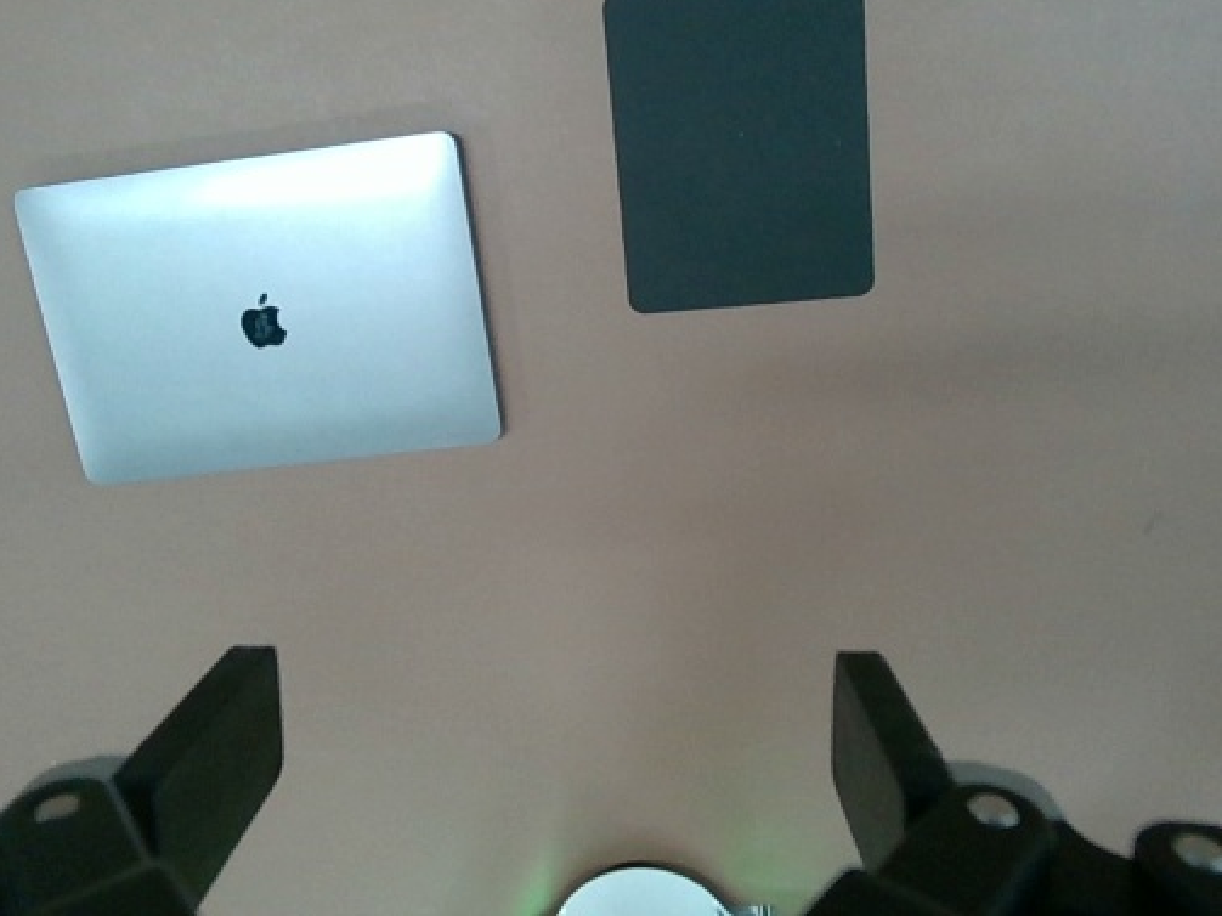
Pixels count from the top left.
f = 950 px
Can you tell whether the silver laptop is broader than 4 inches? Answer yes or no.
yes
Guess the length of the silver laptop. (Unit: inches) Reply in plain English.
around 12 inches
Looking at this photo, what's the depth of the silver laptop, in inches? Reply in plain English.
Roughly 25 inches.
